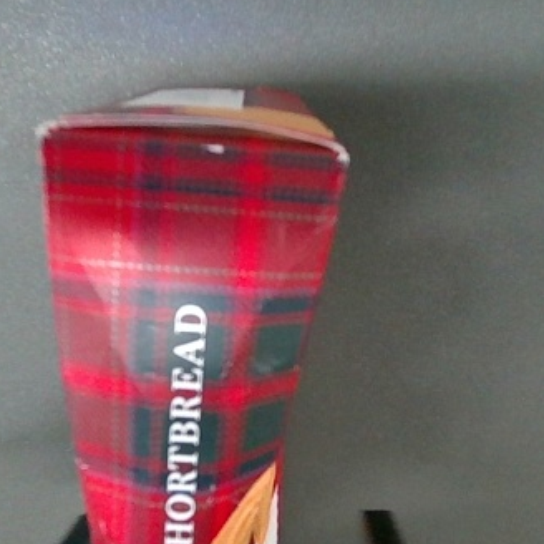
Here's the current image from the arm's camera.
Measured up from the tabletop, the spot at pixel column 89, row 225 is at 105 millimeters.
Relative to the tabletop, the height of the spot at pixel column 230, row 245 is 105 millimeters.
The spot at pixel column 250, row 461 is 103 millimeters above the tabletop.
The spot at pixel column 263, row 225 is 104 millimeters above the tabletop.
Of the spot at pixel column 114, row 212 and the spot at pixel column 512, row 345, the spot at pixel column 512, row 345 is lower.
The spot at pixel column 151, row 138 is 104 millimeters above the tabletop.
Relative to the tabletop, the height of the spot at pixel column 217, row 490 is 105 millimeters.
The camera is 186 millimeters above the tabletop.
